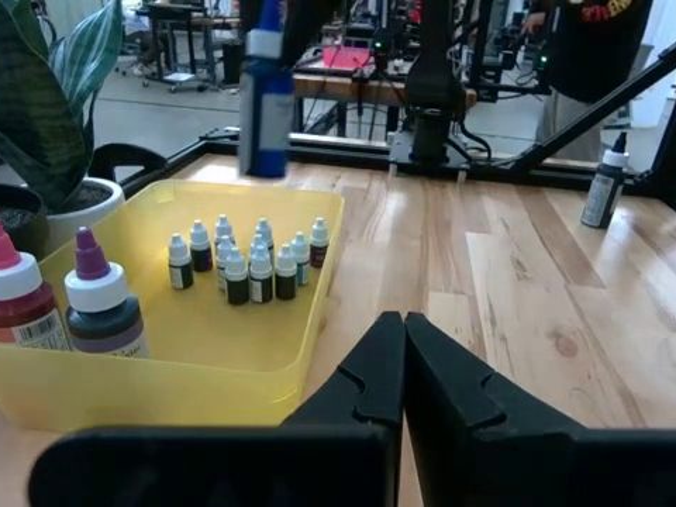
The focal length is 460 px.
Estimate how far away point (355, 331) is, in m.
0.36
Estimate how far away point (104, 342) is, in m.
0.23
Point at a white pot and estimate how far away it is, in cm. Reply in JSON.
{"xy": [64, 223], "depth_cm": 34.1}
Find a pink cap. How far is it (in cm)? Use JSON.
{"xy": [2, 258], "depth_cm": 22.7}
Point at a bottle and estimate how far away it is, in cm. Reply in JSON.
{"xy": [17, 311], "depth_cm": 23.2}
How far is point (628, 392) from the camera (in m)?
0.32
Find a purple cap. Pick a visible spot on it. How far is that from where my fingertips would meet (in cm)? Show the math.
Where the fingertips would meet: pixel (409, 337), depth ≈ 11.0 cm
Purple cap: pixel (92, 266), depth ≈ 22.2 cm
Ahead = object depth - fingertip depth = 22.2 - 11.0 = 11.2 cm
Right of the fingertips ≈ -14.5 cm
Down from the fingertips ≈ -1.5 cm
Total distance = sqrt(ahead^2 + right^2 + down^2) = sqrt(11.2^2 + (-14.5)^2 + (-1.5)^2) = 18.4 cm
